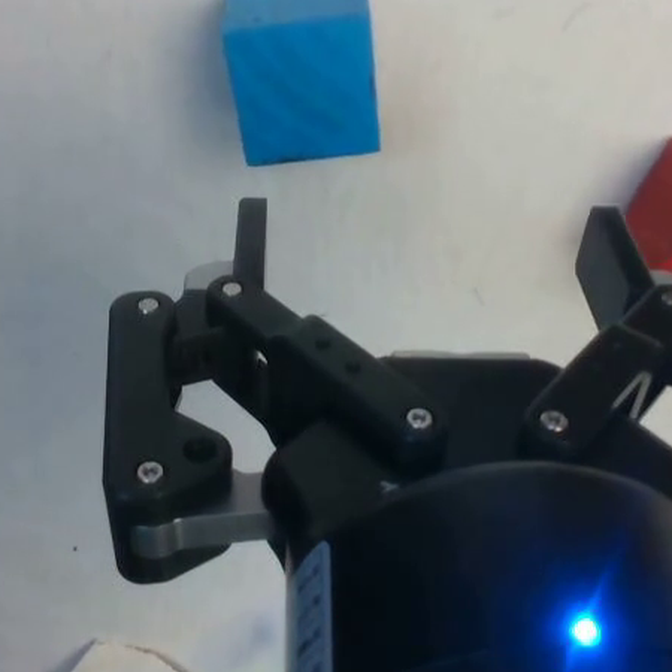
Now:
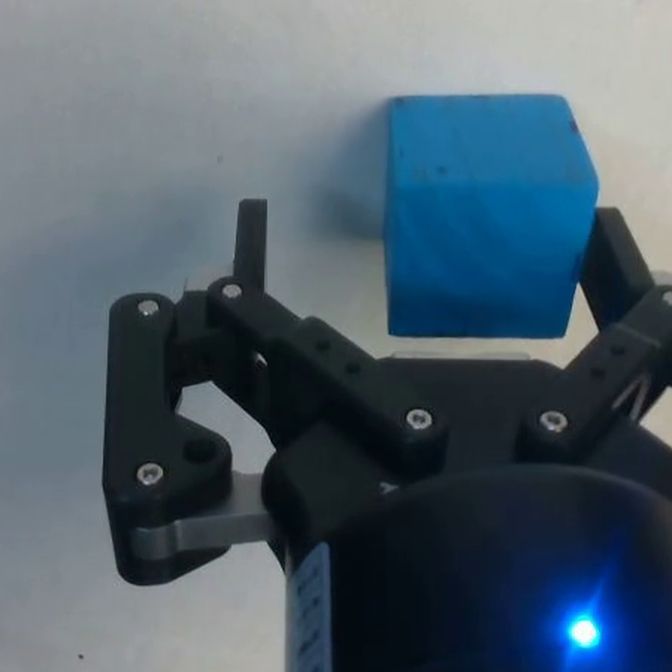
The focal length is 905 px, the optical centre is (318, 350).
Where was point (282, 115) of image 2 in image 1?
[152, 15]
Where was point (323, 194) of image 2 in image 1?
[196, 80]
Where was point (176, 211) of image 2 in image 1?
[84, 108]
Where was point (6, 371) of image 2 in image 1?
out of view
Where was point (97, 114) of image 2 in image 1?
[10, 32]
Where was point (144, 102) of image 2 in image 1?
[43, 17]
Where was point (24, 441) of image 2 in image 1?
out of view
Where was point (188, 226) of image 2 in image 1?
[96, 120]
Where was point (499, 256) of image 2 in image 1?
[312, 84]
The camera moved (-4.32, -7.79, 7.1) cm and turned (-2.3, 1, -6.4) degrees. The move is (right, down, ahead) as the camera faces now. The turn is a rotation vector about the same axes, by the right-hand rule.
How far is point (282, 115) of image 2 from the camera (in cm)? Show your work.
Match in image 1: (152, 15)
Lens distortion: small
Without the rotation = (152, 15) rotated by (2.3, -1, 6.4) degrees = (174, -46)
Parallax in y = -46 − 115 = -161 px
Pixels from centre = -46 − 350 = -396 px
Depth = (focal length × move down − pixels from centre × move ahead) ÷ parallax = (905 × (-7.79) − (-396) × 7.1) ÷ (-161) = (-7049.95 − (-2811.6)) ÷ (-161) = -4238.35 ÷ (-161) = 26.3 cm
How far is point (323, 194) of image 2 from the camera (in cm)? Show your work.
Match in image 1: (196, 80)
Lens distortion: small
Without the rotation = (196, 80) rotated by (2.3, -1, 6.4) degrees = (212, 26)
Parallax in y = 26 − 194 = -168 px
Pixels from centre = 26 − 350 = -324 px
Depth = (focal length × move down − pixels from centre × move ahead) ÷ parallax = (905 × (-7.79) − (-324) × 7.1) ÷ (-168) = (-7049.95 − (-2300.4)) ÷ (-168) = -4749.55 ÷ (-168) = 28.3 cm
